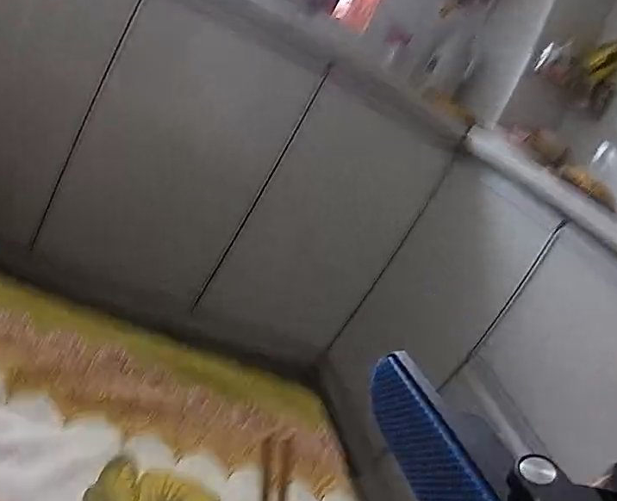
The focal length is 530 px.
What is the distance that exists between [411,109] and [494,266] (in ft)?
1.271

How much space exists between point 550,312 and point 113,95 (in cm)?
91.6

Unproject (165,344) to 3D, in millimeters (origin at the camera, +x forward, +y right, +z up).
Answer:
(649, -178, -121)

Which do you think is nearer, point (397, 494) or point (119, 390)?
point (119, 390)

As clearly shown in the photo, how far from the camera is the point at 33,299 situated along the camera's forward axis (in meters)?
0.562

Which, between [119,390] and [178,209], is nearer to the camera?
[119,390]

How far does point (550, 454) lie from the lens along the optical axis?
79.4cm

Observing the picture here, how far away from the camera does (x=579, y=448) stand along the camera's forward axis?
753 millimetres

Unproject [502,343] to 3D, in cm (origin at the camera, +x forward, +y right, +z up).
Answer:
(97.8, 38.5, -18.0)

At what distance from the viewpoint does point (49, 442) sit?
42.5 cm

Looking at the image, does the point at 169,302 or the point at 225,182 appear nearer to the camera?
the point at 225,182

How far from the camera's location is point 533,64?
4.851 ft

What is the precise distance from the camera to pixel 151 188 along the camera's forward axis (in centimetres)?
105.1

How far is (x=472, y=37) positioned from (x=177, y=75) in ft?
3.630

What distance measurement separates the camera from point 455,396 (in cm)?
102.3

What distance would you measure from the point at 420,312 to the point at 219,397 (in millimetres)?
667

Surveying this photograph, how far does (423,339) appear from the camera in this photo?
3.797 feet
